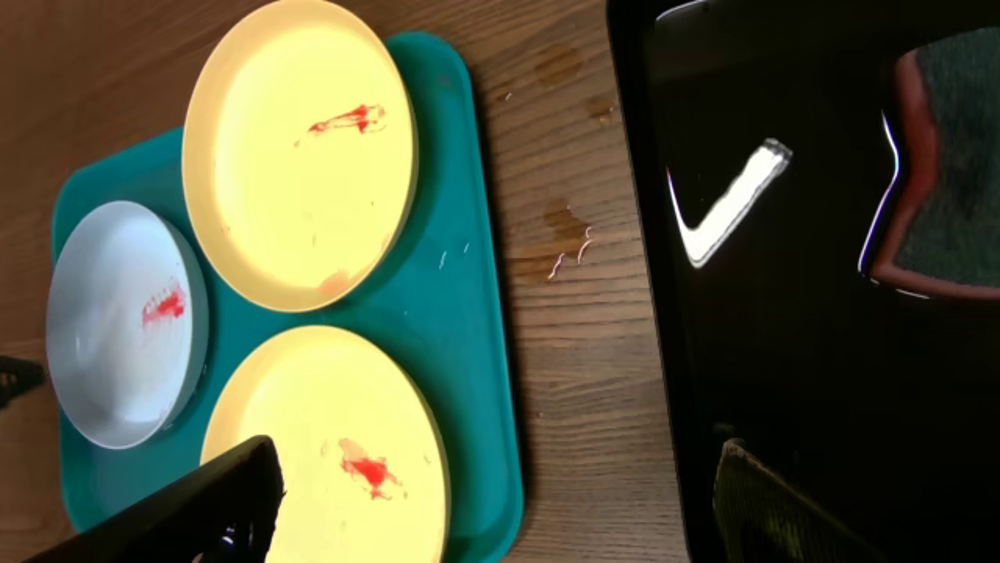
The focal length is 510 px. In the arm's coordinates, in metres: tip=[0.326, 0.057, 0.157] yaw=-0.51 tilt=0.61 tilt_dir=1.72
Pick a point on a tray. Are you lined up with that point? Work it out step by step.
Tray: pixel (422, 307)
Where the gripper would land if lowered straight down: (629, 364)
Error right in the image ~ -0.117 m
Error up in the image ~ 0.026 m
Image right, in the arm's axes = (cos(yaw), sin(yaw)) = (cos(-0.51), sin(-0.51)) = (0.873, -0.488)
Image up, in the arm's axes = (-sin(yaw), cos(yaw)) = (0.488, 0.873)
Move = error right * image right + error up * image up = -0.117 * (0.873, -0.488) + 0.026 * (0.488, 0.873) = (-0.089, 0.080) m
Target = tip + move = (0.326, 0.057) + (-0.089, 0.080) = (0.237, 0.137) m
Length of the move = sqrt((-0.089)**2 + 0.080**2) = 0.120 m
Lined up (within 0.02 m)? 0.120 >= 0.02, so no
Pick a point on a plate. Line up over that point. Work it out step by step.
Plate: pixel (317, 391)
Where the gripper would land if lowered straight down: (629, 364)
Error right in the image ~ -0.185 m
Error up in the image ~ -0.027 m
Image right, in the arm's axes = (cos(yaw), sin(yaw)) = (cos(-0.51), sin(-0.51)) = (0.873, -0.488)
Image up, in the arm's axes = (-sin(yaw), cos(yaw)) = (0.488, 0.873)
Move = error right * image right + error up * image up = -0.185 * (0.873, -0.488) + (-0.027) * (0.488, 0.873) = (-0.175, 0.067) m
Target = tip + move = (0.326, 0.057) + (-0.175, 0.067) = (0.151, 0.124) m
Length of the move = sqrt((-0.175)**2 + 0.067**2) = 0.187 m
Lined up before moving (within 0.02 m)? 0.187 >= 0.02, so no
